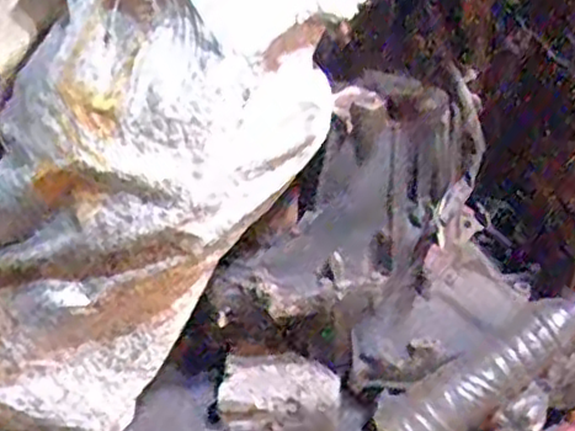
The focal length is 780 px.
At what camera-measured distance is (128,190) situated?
764mm

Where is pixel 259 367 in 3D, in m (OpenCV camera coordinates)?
(-0.038, 0.207, 1.066)

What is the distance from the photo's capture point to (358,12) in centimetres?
91.9

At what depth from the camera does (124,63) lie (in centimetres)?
72.8

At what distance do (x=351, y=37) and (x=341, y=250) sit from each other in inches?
10.31

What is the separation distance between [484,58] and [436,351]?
1.226 feet

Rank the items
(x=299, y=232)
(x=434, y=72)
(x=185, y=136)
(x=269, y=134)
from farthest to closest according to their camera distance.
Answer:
(x=299, y=232), (x=434, y=72), (x=269, y=134), (x=185, y=136)

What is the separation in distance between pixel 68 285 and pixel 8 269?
6.3 centimetres

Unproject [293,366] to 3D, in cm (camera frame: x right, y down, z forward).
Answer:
(0.9, 20.3, 104.6)

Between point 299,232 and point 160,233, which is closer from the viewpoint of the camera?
point 160,233

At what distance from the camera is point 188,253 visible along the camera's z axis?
0.83 meters

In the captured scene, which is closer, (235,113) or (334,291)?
(235,113)

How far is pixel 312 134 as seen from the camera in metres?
0.91

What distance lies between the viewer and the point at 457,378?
97.5 cm

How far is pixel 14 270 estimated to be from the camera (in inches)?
32.97

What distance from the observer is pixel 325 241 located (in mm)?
982

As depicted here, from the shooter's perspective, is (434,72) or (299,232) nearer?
(434,72)

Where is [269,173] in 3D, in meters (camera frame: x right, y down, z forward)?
(-0.020, -0.046, 0.858)

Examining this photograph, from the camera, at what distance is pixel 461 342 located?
979 mm

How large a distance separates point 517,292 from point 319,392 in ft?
1.05

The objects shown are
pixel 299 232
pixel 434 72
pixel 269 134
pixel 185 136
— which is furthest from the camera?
pixel 299 232

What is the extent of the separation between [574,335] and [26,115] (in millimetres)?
672

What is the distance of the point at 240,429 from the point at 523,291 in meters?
0.44
